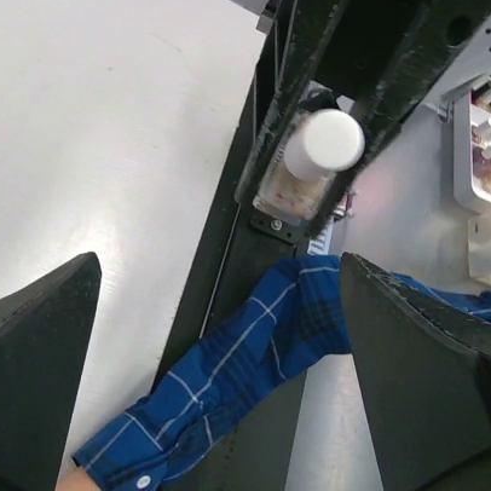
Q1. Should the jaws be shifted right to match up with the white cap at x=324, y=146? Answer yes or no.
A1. yes

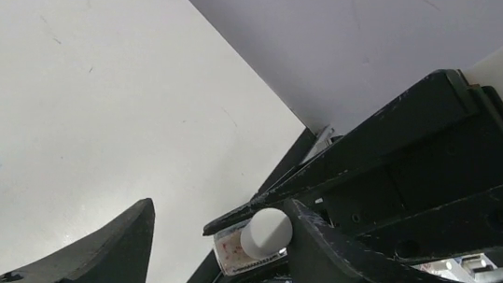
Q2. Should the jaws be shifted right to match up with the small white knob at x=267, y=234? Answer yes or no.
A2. yes

